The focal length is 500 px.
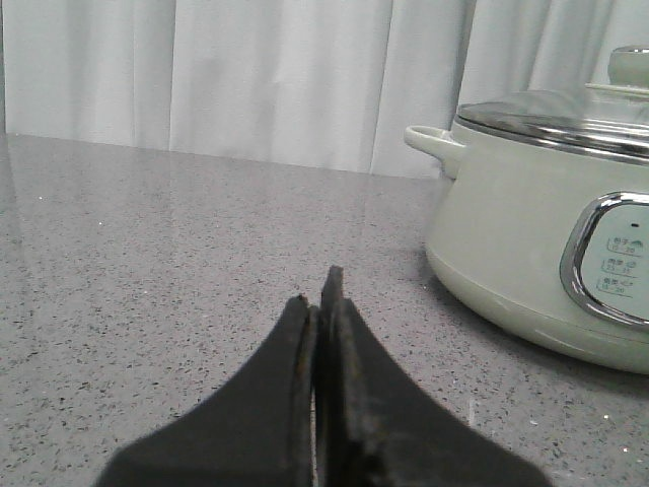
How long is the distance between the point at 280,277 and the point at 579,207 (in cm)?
21.5

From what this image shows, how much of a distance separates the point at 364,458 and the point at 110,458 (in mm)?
186

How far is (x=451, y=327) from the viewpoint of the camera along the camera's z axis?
34.1 centimetres

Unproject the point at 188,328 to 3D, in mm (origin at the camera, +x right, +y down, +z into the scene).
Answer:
(-85, 66, 308)

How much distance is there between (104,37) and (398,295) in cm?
61.5

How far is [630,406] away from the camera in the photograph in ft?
0.899

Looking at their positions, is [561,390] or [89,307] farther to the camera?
[89,307]

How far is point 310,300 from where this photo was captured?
359 mm

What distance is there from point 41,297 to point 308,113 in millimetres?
523

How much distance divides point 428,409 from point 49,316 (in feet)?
0.983

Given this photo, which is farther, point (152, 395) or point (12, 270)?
point (12, 270)

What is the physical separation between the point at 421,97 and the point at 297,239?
386 mm

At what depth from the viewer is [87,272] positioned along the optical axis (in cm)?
36.8

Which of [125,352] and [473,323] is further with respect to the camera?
[473,323]

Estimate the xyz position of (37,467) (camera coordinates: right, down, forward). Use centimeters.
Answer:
(-11.5, 9.9, 20.0)

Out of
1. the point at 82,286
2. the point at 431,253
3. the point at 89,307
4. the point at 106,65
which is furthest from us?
the point at 106,65

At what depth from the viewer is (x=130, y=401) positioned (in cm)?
24.1

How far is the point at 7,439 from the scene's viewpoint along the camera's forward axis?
21.2 cm

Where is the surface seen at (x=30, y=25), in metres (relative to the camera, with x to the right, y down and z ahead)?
(-0.431, -0.286, 0.734)

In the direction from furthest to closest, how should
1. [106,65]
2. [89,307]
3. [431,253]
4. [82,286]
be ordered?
[106,65] > [431,253] > [82,286] > [89,307]

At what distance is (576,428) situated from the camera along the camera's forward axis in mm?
253

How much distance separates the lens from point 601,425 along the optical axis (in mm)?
256

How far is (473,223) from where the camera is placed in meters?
0.329
